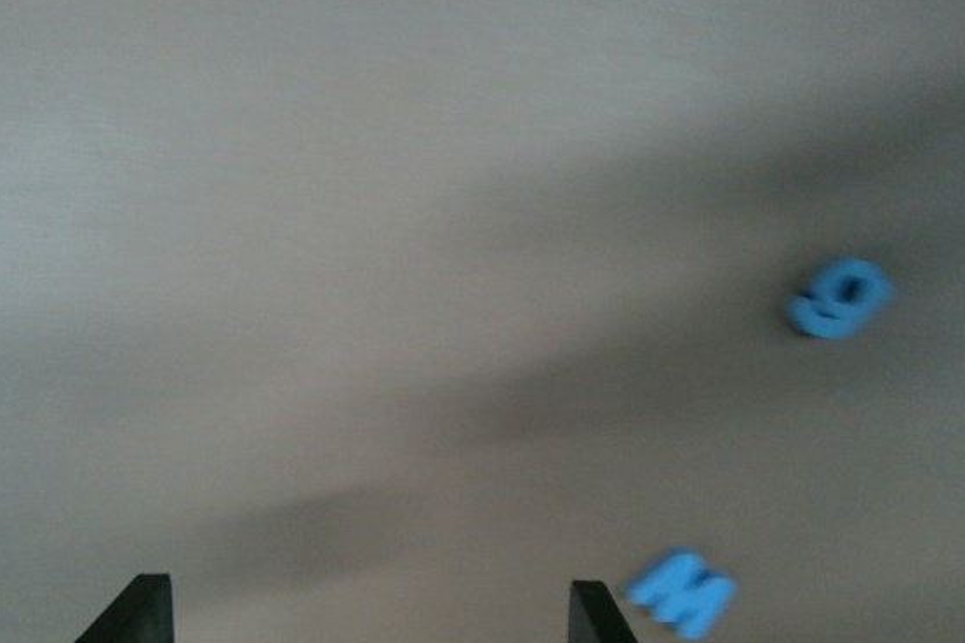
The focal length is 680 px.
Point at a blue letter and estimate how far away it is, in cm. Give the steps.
Location: (851, 289)
Edges: (806, 332), (874, 265)
Size in pixels = sqrt((874 - 806)^2 + (332 - 265)^2) = 95 px
True size: about 3.5 cm
Distance from the camera = focal length * true size / size in pixels = 680 * 3.5 / 95 = 25.1 cm
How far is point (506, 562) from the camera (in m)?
0.281
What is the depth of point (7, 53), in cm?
22.4
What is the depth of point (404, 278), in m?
0.250
